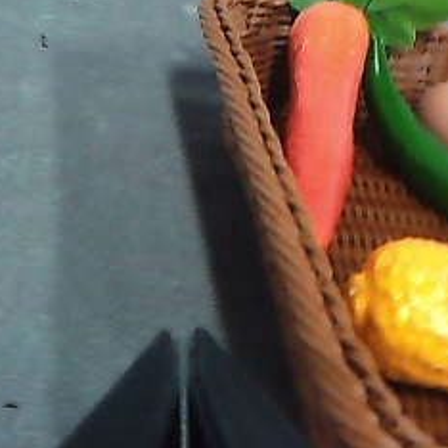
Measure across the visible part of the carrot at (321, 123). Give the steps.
Physical size ~ 3.0 cm
Opposite edges: (289, 122), (355, 125)
Size in pixels = sqrt((355 - 289)**2 + (125 - 122)**2) = 66 px
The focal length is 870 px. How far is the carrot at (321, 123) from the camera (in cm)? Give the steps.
Depth = focal length * physical size / size in pixels = 870 * 3.0 / 66 = 39.5 cm
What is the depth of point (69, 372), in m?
0.281
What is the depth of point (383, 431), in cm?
20.9
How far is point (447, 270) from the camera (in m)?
0.282
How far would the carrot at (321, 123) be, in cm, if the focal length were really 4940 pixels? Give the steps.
Depth = focal length * physical size / size in pixels = 4940 * 3.0 / 66 = 224.5 cm
